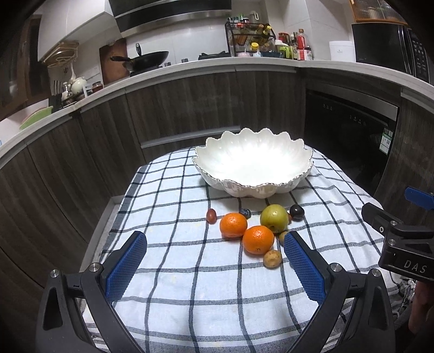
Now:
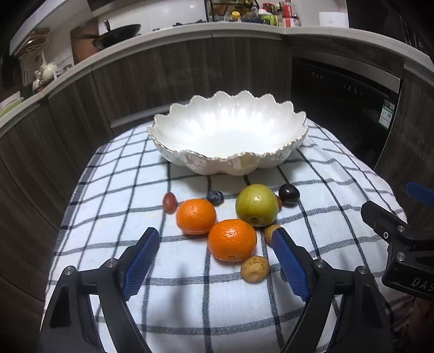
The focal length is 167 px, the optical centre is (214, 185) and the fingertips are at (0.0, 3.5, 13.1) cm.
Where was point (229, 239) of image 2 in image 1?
[258, 237]
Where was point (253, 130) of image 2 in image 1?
[272, 162]
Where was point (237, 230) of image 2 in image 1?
[262, 231]
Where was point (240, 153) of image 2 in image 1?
[264, 183]
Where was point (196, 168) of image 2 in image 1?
[233, 192]
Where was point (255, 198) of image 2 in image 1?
[273, 213]
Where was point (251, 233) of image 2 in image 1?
[271, 234]
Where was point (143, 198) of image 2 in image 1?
[188, 212]
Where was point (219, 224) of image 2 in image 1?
[251, 228]
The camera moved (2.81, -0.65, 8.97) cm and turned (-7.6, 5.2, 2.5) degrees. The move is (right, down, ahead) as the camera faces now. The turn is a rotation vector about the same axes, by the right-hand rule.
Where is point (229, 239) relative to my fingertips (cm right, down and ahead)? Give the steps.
Match in image 1: (258, 237)
Lens distortion: too large to triangulate
Depth by eye ~ 13.7 cm
Right of the camera ~ 1.3 cm
Down from the camera ~ 4.7 cm
Offset = (right, down, depth) - fingertips = (1.3, 4.7, 13.7) - (0.0, 3.5, 13.1) = (1.3, 1.2, 0.6) cm
Between the fingers? maybe
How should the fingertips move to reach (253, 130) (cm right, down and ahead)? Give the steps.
Match in image 1: (272, 162)
Lens distortion: small
Corrected for the turn = (272, 162) rotated by (7.6, -5.2, -2.5) degrees = (255, 138)
Parallax in y = 138 - 130 = 8 px, too small to triangulate
Depth by eye ~ 33.5 cm
Right of the camera ~ 8.2 cm
Down from the camera ~ -11.7 cm
Offset = (right, down, depth) - fingertips = (8.2, -11.7, 33.5) - (0.0, 3.5, 13.1) = (8.2, -15.2, 20.4) cm
Between the fingers? no
